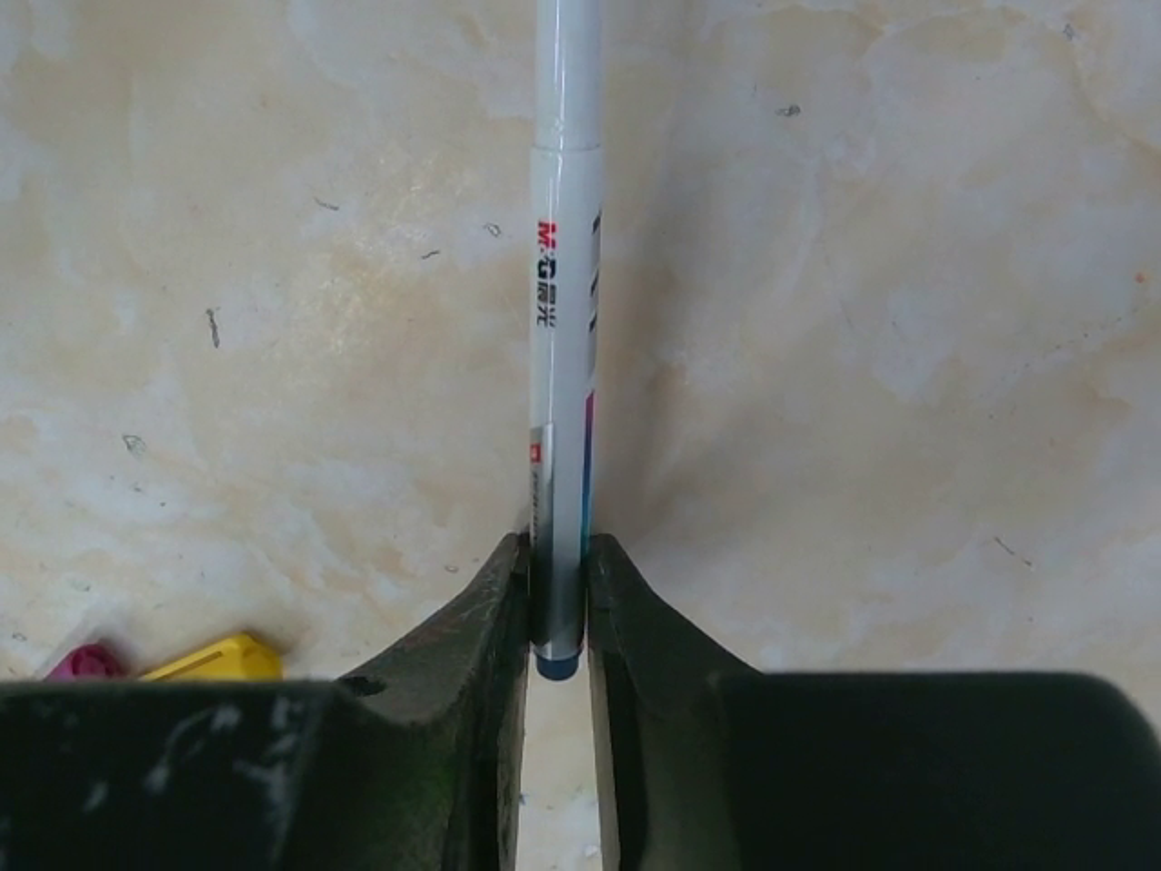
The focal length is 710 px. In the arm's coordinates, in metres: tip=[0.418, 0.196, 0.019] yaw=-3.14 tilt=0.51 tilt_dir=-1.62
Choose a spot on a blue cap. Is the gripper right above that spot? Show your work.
Blue cap: pixel (554, 670)
Going straight down, the gripper lands at: (562, 538)
Error right in the image ≈ -0.001 m
Error up in the image ≈ -0.021 m
Image right, in the arm's axes = (cos(yaw), sin(yaw)) = (cos(-3.14), sin(-3.14)) = (-1.000, -0.002)
Image up, in the arm's axes = (-sin(yaw), cos(yaw)) = (0.002, -1.000)
Move = error right × image right + error up × image up = -0.001 × (-1.000, -0.002) + (-0.021) × (0.002, -1.000) = (0.001, 0.021) m
Goal = tip + move = (0.418, 0.196) + (0.001, 0.021) = (0.419, 0.217) m
Distance to move = √(0.001² + 0.021²) = 0.021 m
Lined up (within 0.02 m)? 0.021 ≥ 0.02, so no
